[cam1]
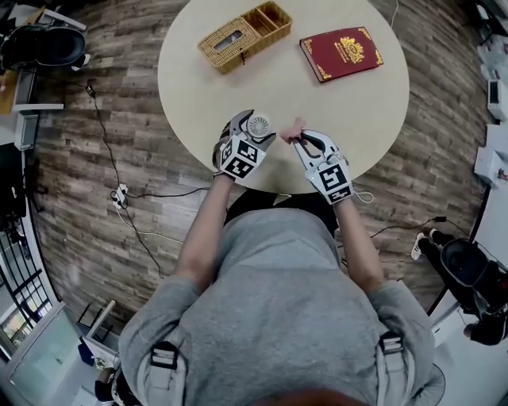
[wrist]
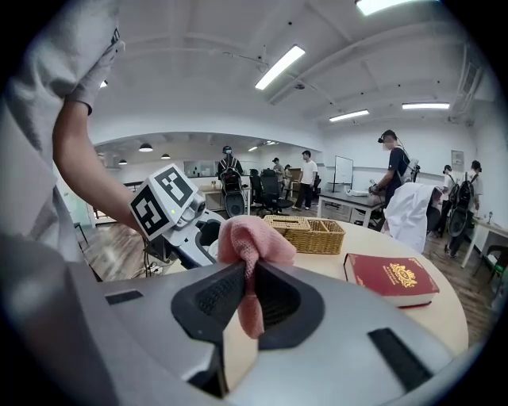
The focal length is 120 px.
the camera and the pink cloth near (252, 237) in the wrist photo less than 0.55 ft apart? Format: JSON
{"estimate": true}
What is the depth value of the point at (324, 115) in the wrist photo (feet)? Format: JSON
{"estimate_ft": 11.1}
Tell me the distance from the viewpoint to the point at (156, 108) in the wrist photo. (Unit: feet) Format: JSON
{"estimate_ft": 6.8}
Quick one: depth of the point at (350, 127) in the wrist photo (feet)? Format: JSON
{"estimate_ft": 11.1}
